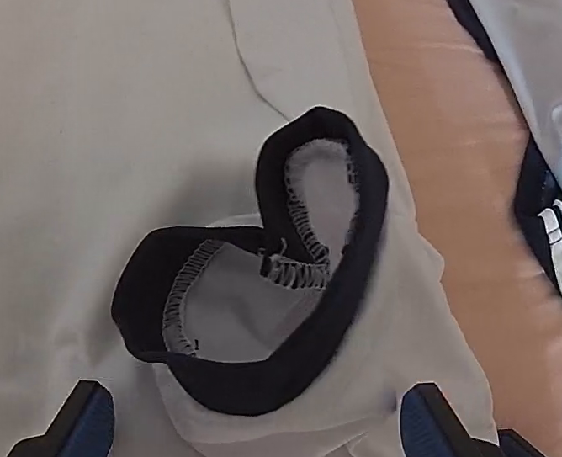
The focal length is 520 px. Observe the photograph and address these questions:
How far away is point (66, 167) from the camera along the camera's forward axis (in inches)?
5.81

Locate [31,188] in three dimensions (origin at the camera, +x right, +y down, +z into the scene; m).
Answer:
(-0.074, -0.012, 0.142)

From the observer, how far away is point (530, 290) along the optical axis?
0.214 meters

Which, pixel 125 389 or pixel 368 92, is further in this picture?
pixel 368 92

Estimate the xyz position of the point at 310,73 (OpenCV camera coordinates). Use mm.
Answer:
(11, -58, 188)

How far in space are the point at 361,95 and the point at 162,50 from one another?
77 millimetres

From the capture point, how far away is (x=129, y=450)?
0.131 meters

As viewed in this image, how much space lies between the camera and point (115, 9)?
0.551 ft

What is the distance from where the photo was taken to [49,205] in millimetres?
143

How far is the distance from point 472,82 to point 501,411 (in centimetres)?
15.3

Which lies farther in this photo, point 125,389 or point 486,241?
point 486,241

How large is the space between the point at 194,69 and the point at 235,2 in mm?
37

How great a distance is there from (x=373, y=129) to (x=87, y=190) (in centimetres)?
10.8

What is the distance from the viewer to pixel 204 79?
0.173 metres

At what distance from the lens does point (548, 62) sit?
22.5 cm

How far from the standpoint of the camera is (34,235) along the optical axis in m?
0.139
